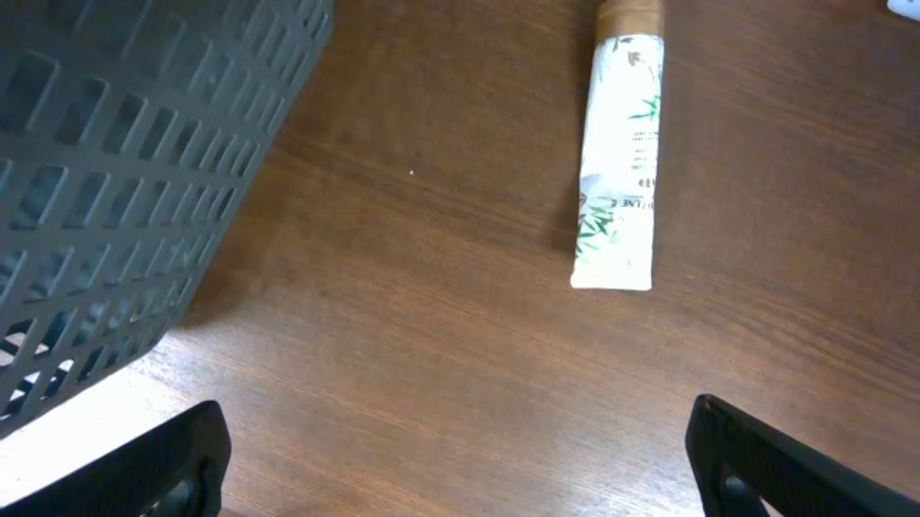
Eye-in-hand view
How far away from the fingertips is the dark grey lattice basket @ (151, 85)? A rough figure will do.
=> roughly 20 cm
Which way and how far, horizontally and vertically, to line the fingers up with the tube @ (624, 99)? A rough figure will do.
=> Needs 12 cm right and 3 cm up to point at the tube @ (624, 99).
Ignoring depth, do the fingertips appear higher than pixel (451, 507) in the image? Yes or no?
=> Yes.
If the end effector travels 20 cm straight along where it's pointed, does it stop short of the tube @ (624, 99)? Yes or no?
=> yes
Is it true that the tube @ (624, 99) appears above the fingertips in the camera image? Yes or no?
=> Yes.
